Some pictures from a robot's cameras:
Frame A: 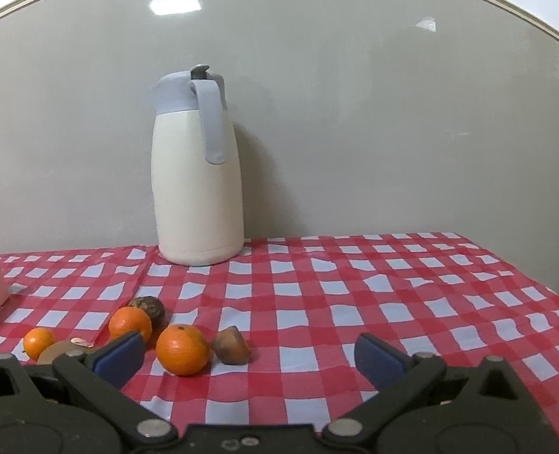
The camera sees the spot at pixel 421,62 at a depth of 51 centimeters.
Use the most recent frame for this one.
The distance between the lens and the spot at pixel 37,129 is 47 centimeters.
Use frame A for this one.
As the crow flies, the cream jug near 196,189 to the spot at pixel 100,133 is 26 centimeters.
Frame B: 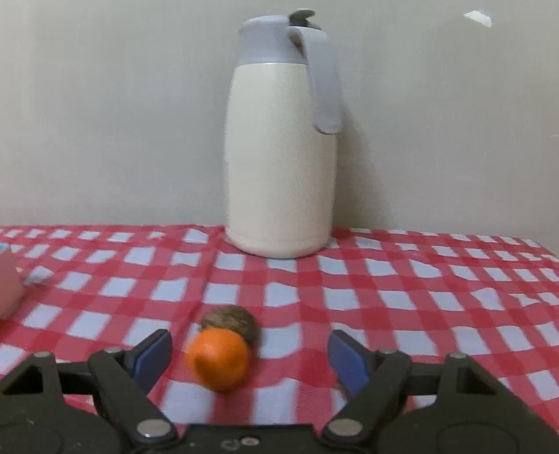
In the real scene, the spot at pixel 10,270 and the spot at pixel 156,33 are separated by 37 centimeters, point to point.
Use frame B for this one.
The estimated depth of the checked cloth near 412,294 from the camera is 30 centimeters.
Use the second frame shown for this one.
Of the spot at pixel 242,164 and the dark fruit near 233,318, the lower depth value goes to the dark fruit near 233,318.
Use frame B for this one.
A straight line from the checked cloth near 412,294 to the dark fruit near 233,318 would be 18 centimeters long.
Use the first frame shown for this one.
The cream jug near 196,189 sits 40 centimeters from the camera.
